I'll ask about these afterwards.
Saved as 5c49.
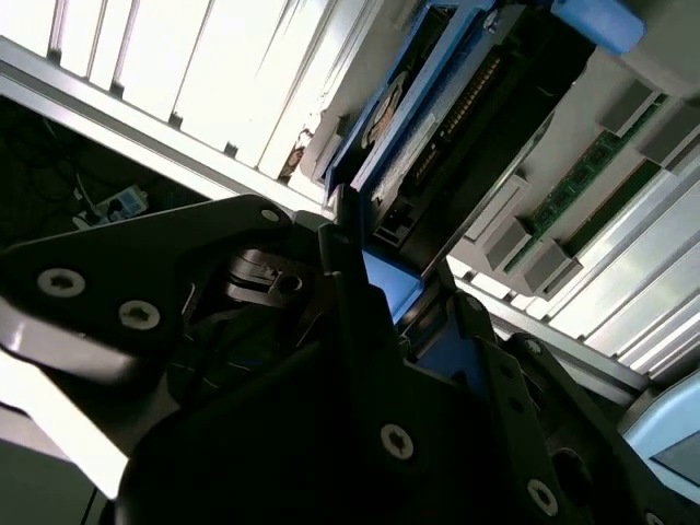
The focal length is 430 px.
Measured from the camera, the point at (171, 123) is 0.29 meters away.
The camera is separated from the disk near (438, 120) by 0.13 meters.
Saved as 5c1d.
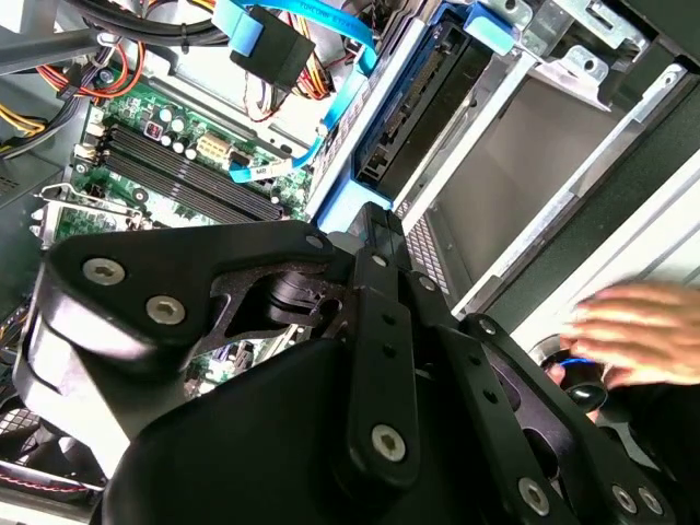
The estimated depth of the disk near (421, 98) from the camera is 0.16 meters.
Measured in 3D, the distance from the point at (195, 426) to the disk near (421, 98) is 0.14 meters.
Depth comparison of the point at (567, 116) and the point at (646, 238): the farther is the point at (646, 238).
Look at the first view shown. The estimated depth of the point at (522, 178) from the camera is 0.28 meters.
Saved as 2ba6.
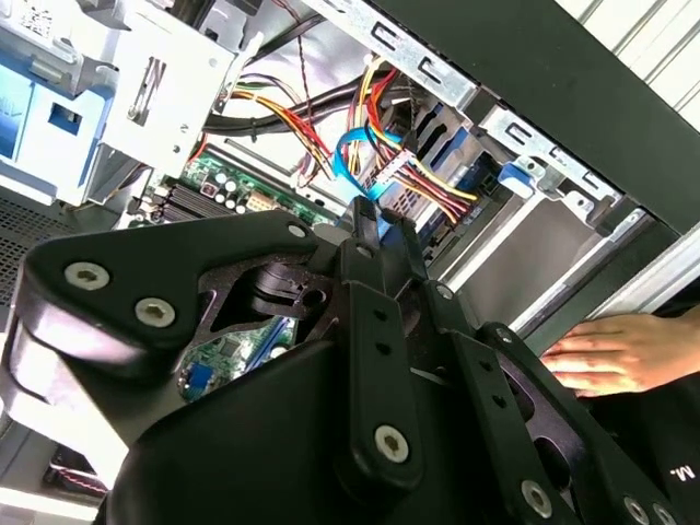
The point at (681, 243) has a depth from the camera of 0.43 meters.
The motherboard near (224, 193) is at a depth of 0.35 meters.
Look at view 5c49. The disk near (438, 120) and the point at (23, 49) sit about 0.28 meters from each other.
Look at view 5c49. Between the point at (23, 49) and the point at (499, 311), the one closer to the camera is the point at (23, 49).
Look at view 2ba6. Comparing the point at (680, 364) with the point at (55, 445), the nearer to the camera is the point at (55, 445).
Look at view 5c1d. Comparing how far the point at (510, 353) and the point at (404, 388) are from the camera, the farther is the point at (510, 353).
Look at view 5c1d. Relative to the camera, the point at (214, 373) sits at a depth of 0.43 meters.
